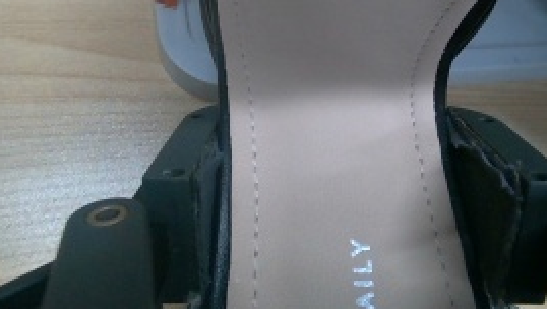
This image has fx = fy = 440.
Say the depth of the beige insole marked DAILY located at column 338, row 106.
approximately 3.7 in
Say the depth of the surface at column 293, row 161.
approximately 3.5 in
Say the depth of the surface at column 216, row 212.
approximately 3.4 in
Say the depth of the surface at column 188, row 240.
approximately 3.1 in
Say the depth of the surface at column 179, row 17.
approximately 5.7 in
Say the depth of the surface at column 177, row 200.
approximately 3.0 in
